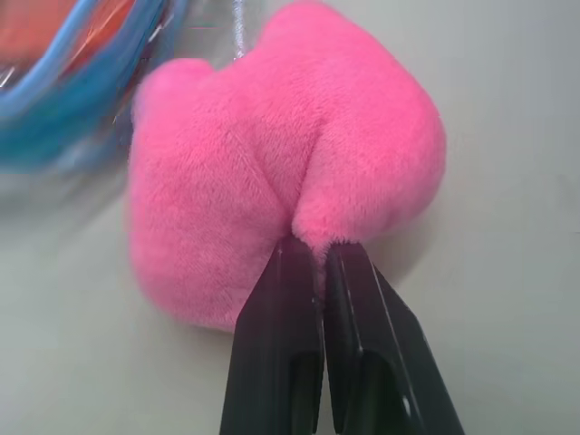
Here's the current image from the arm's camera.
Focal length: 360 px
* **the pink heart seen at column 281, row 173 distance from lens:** 9 centimetres
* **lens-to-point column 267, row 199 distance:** 9 centimetres
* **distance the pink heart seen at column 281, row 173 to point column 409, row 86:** 4 centimetres
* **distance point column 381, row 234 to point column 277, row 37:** 6 centimetres
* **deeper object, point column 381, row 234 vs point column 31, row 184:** point column 31, row 184
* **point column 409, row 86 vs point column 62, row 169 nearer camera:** point column 409, row 86
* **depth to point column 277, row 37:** 10 centimetres
